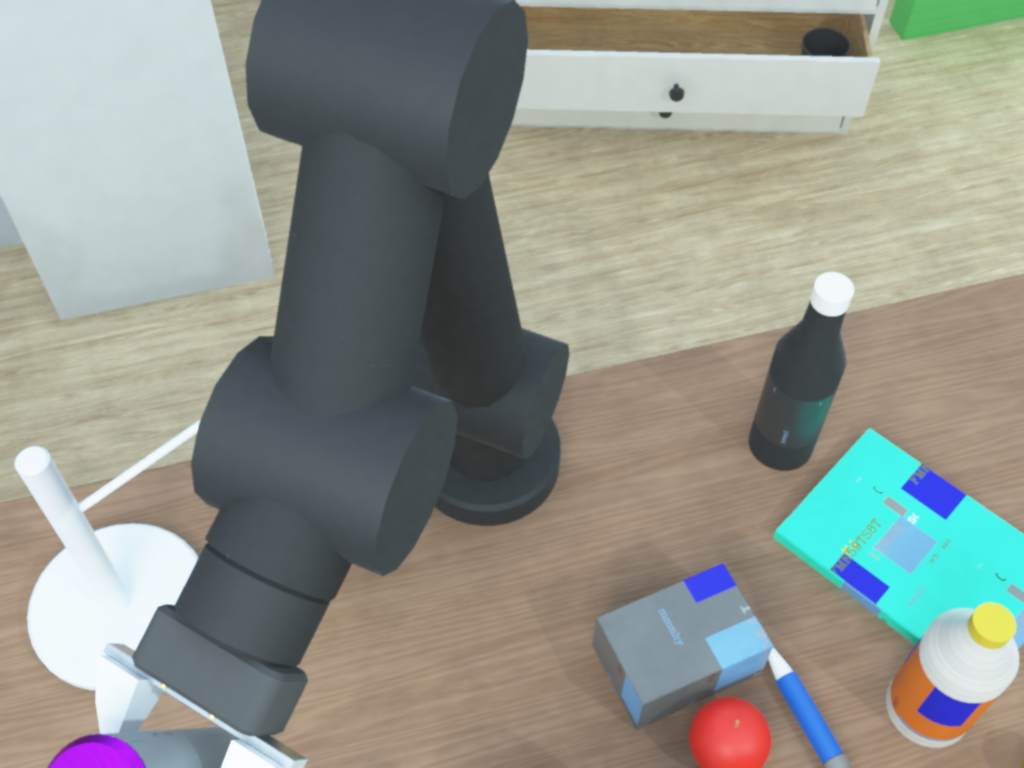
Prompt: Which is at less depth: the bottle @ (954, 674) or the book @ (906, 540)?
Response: The bottle.

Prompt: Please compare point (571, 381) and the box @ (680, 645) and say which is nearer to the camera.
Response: The box @ (680, 645).

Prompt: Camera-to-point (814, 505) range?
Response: 1117 mm.

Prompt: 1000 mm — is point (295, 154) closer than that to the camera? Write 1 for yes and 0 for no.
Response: 0

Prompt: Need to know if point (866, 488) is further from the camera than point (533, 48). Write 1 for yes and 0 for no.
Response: 0

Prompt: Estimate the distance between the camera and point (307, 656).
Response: 1050 mm.

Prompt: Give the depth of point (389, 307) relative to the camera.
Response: 640 mm.

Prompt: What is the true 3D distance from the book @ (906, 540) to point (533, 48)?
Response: 1489 mm.

